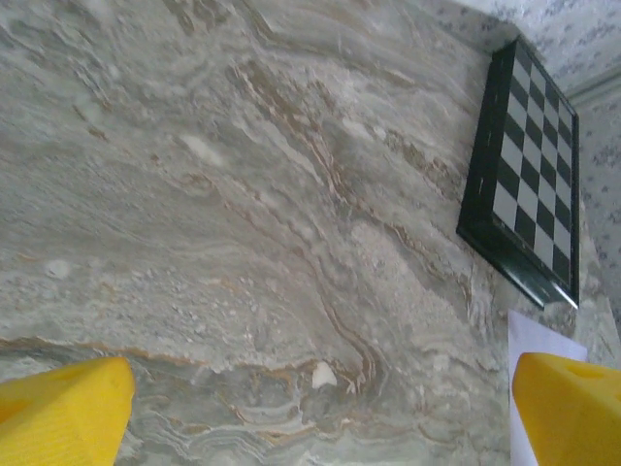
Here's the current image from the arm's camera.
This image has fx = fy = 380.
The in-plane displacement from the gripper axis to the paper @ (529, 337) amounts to 9.7 inches to the right and 9.1 inches down.
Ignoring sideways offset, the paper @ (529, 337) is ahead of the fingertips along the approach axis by 11.1 inches.
